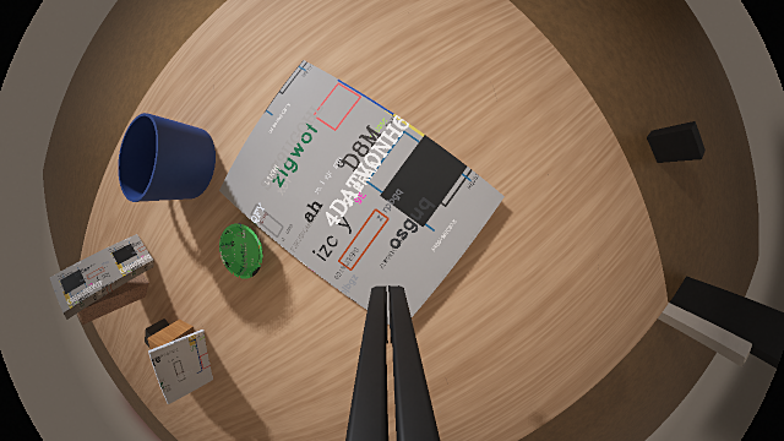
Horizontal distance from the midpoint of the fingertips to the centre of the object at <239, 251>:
16.6 cm
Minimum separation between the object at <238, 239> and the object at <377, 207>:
0.7 cm
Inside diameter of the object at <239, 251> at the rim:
5.4 cm
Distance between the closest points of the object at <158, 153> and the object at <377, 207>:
2.6 cm
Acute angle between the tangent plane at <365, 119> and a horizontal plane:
0°
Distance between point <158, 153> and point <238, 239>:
12.8 cm
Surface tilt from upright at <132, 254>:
16°
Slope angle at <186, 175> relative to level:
90°
